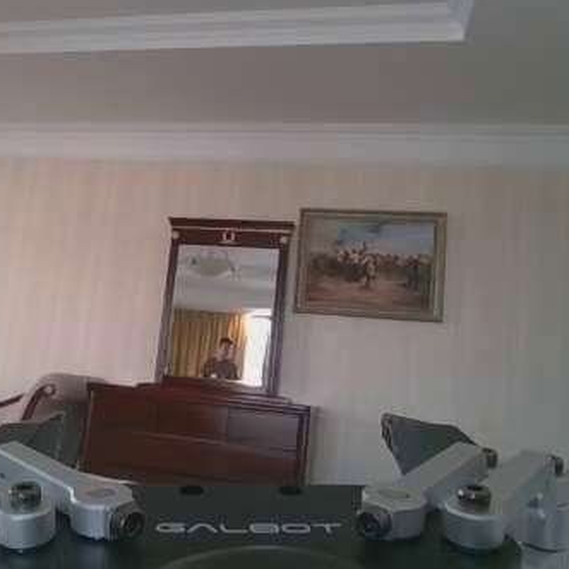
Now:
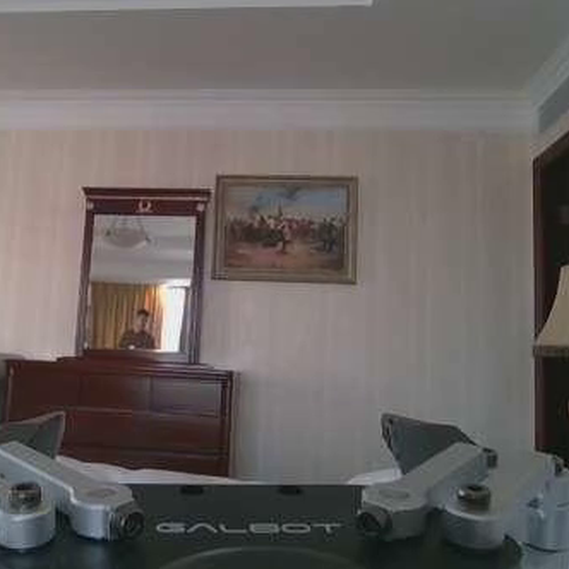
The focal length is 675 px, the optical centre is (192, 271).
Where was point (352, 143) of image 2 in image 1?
[441, 178]
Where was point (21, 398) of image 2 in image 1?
[100, 420]
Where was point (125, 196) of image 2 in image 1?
[210, 226]
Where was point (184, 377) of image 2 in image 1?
[260, 410]
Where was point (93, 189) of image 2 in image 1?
[178, 219]
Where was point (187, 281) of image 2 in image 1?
[269, 313]
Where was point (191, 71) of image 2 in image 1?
[278, 105]
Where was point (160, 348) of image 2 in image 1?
[240, 378]
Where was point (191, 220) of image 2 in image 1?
[274, 252]
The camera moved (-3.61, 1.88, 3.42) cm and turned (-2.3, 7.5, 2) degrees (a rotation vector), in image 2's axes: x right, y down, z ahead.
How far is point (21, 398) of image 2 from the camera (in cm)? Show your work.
Match in image 1: (100, 420)
Lens distortion: small
Without the rotation = (100, 420) rotated by (2.3, -7.5, -2) degrees = (14, 400)
Disparity in x = 14 - 21 = -7 px, too small to triangulate
Depth ≈ 331.6 cm
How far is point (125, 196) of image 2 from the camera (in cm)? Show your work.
Match in image 1: (210, 226)
Lens distortion: small
Without the rotation = (210, 226) rotated by (2.3, -7.5, -2) degrees = (119, 199)
Disparity in x = 119 - 125 = -6 px, too small to triangulate
Depth ≈ 375.0 cm
